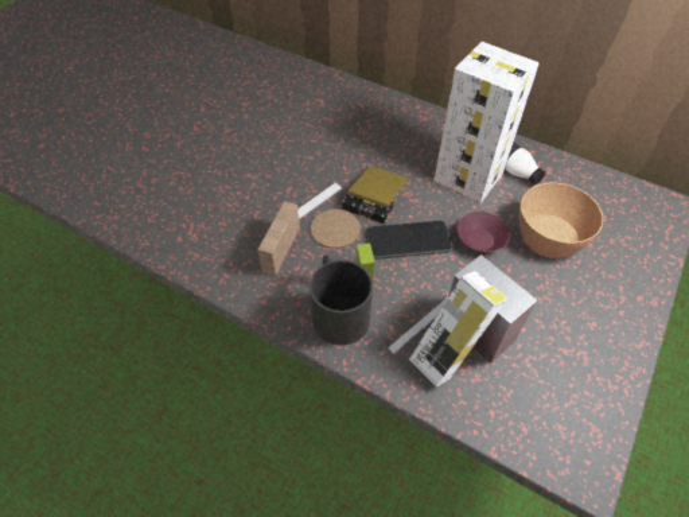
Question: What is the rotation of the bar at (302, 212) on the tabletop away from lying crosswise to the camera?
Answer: approx. 45 deg

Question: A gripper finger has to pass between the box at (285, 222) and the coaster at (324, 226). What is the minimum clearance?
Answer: approx. 20 millimetres

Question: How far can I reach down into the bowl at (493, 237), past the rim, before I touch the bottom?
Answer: approx. 23 millimetres

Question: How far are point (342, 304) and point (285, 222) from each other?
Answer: approx. 164 millimetres

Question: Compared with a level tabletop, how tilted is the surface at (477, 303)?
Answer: approx. 62 deg

